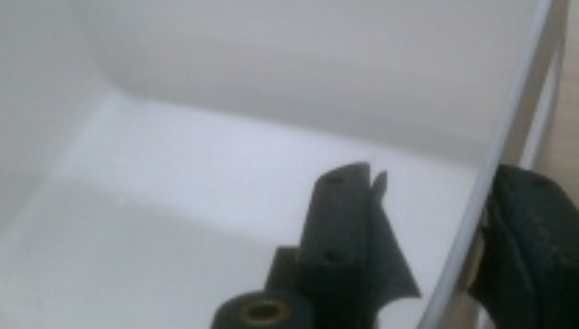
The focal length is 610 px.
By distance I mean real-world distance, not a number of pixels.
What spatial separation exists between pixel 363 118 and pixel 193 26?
0.297ft

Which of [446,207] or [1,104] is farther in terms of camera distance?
[1,104]

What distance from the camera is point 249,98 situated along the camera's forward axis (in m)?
0.305

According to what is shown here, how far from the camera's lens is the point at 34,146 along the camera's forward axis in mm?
305

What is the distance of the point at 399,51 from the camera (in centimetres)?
25.8

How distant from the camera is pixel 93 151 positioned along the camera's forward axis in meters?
0.317

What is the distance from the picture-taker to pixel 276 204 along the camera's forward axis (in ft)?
0.906

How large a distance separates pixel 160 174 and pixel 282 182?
6.2 cm

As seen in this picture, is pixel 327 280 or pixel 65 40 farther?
pixel 65 40

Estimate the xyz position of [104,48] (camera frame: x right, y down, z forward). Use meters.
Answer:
(-0.089, -0.056, 0.312)

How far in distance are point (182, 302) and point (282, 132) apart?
0.301 feet

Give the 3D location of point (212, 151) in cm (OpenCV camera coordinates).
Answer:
(-3.6, -0.6, 30.2)

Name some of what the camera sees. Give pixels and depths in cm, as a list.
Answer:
- white bin (207, 23): 29.1 cm

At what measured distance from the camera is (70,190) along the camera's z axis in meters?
0.308

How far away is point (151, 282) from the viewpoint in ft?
0.891

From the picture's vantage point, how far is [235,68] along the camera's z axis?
30.2 centimetres

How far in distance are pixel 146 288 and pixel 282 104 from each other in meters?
0.105
